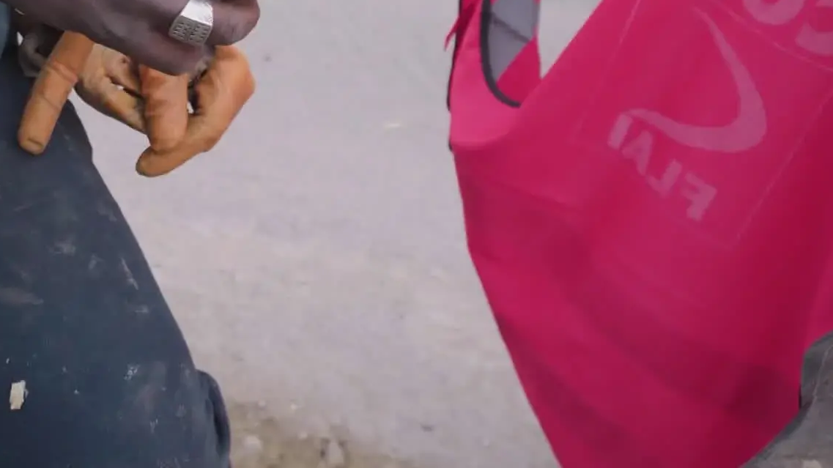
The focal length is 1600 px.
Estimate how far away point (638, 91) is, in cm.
85.1
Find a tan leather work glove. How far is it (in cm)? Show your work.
Pixel: (140, 99)
Opposite edges: (30, 94), (241, 108)
Apparent size = √((241 - 30)² + (108 - 94)²) = 211 px
True size ≈ 11.0 cm
Distance from the camera = focal length × true size / apparent size = 1600 × 11.0 / 211 = 83.4 cm
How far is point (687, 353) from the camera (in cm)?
82.9
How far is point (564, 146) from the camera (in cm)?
87.9
